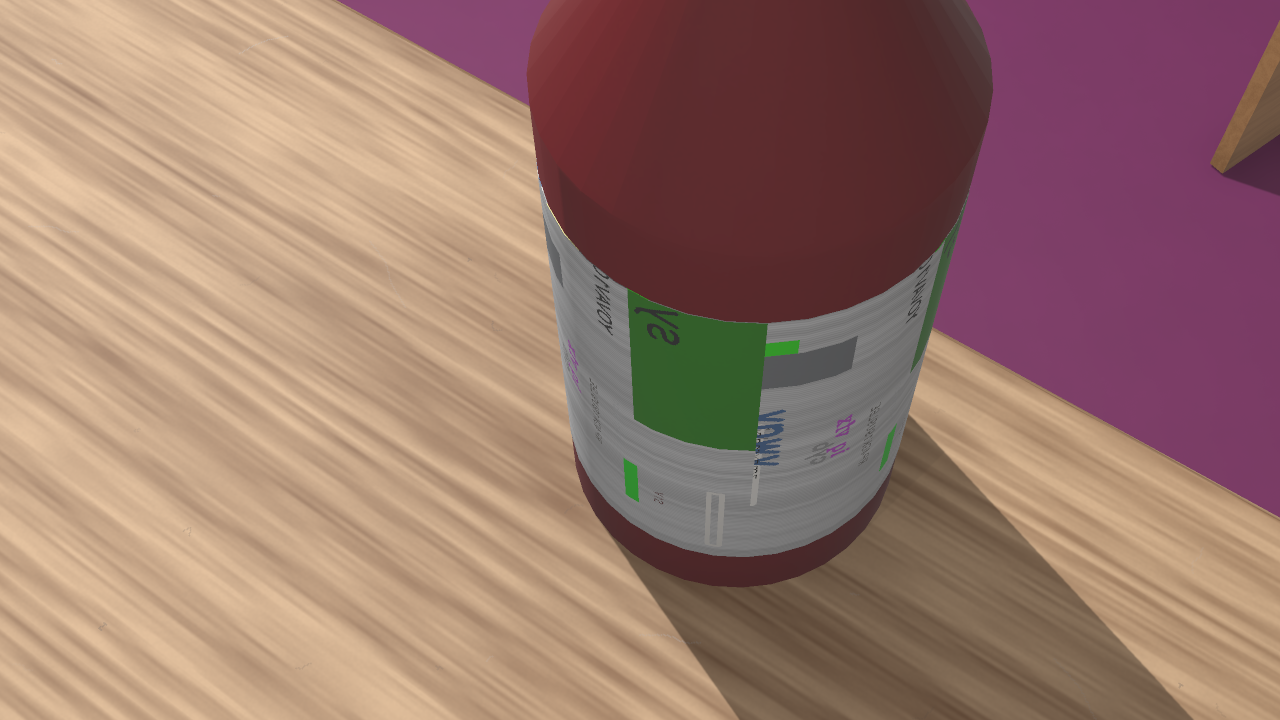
In this photo, of the spot at 794,491 and the spot at 944,202, the one closer to the camera is the spot at 944,202.
Measured from the camera, the closer of the spot at 675,573 and the spot at 549,151 is the spot at 549,151.
The spot at 161,310 sits 32.7 cm from the camera.
